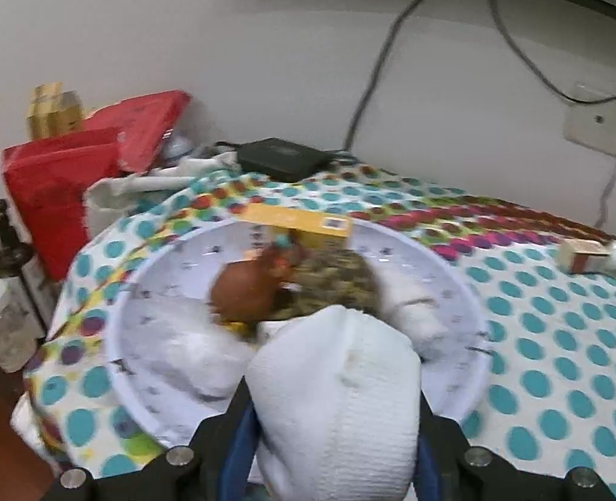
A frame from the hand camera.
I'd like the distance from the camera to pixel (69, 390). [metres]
0.192 m
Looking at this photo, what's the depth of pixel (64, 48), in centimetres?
63.0 cm
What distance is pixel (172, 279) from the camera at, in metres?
0.283 m
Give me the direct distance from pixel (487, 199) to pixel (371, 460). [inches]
18.9 in
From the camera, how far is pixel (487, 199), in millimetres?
476 mm
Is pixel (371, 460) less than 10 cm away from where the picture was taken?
Yes
